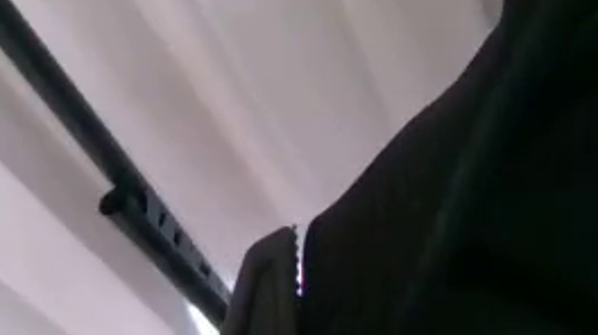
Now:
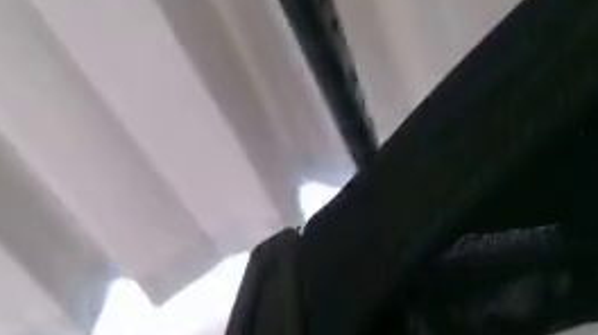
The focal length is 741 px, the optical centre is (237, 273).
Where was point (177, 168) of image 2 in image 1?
[72, 309]
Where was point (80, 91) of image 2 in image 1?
out of view
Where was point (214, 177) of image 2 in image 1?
[109, 311]
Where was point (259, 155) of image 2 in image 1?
[148, 282]
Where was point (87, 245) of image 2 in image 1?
out of view
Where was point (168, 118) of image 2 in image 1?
[55, 268]
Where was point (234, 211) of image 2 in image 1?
out of view
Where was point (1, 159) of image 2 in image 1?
out of view
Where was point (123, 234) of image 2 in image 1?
out of view
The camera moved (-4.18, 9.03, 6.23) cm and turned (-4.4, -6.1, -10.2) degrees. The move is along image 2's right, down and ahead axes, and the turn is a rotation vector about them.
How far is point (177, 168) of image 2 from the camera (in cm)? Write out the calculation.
Match in image 1: (72, 309)
Lens distortion: small
With the camera's turn undone = (72, 309) rotated by (4.4, 6.1, 10.2) degrees = (154, 230)
Parallax in y = 230 - 168 = 62 px
Pixels from centre = 230 - 273 = -43 px
Depth = (focal length * move down - pixels from centre * move ahead) / parallax = (741 * 9.03 - (-43) * 6.23) / 62 = (6691.23 - (-267.89)) / 62 = 6959.12 / 62 = 112.2 cm
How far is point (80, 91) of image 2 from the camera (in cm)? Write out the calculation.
Match in image 1: out of view, so can't triangulate
Depth: about 99.0 cm
